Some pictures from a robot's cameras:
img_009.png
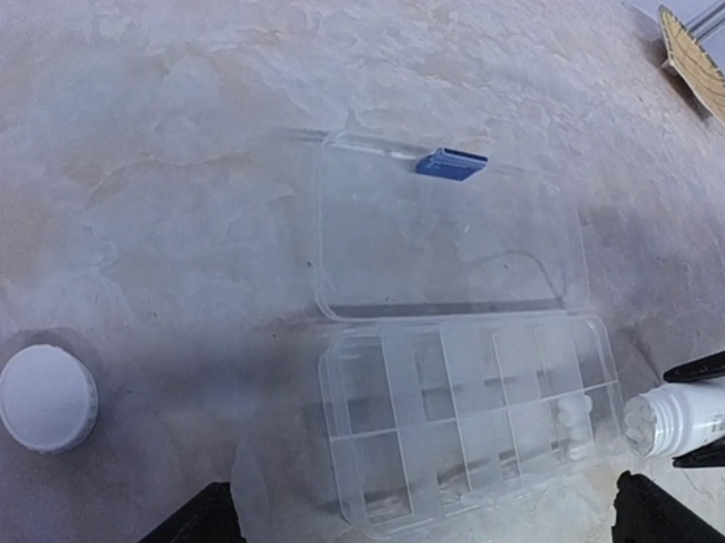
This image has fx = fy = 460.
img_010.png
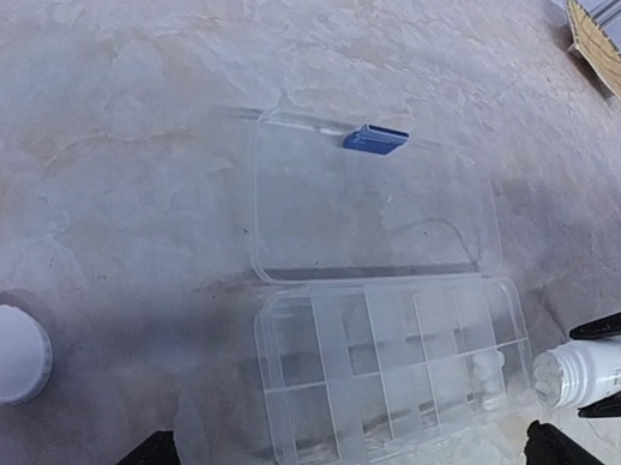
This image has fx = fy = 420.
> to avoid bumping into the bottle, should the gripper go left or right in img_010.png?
left
